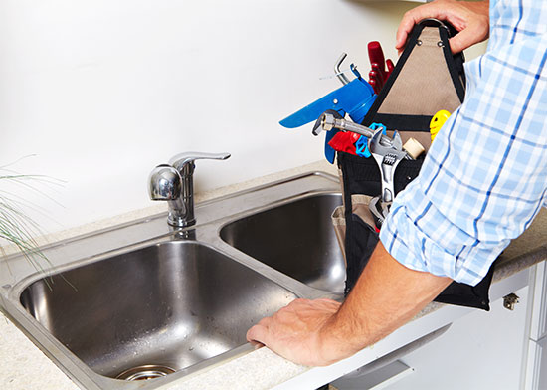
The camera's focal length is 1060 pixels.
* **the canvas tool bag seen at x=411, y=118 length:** 0.42 m
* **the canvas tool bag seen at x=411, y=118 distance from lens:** 1.59 m
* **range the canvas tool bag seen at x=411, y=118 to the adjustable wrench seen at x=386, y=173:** 0.09 m
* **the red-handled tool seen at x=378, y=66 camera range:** 1.68 m
